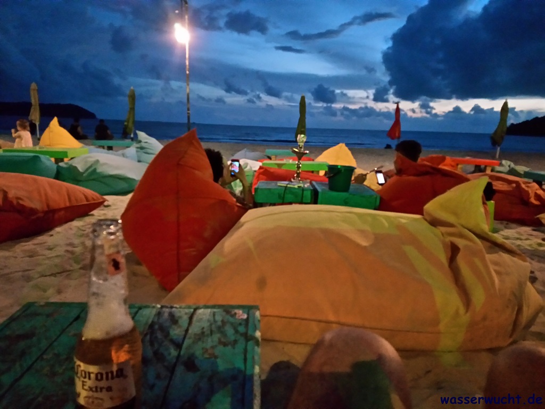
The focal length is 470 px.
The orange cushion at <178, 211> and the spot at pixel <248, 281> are 2.0 feet apart.
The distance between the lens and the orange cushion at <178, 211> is 8.1 feet.
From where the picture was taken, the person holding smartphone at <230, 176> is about 12.2 feet away.
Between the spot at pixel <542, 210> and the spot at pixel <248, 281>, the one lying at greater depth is the spot at pixel <542, 210>.
